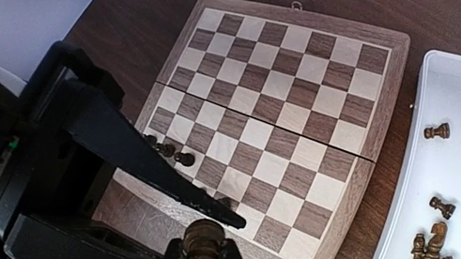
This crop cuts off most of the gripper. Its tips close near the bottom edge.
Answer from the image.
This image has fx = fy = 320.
The pawn at (442, 130) has a depth from the camera of 9.8 inches.
The white compartmented plastic tray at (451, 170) has a depth from the camera of 9.4 inches.
Relative to the gripper, the white compartmented plastic tray is on the right.
For alignment with the pawn at (442, 130), the direction of travel is right.
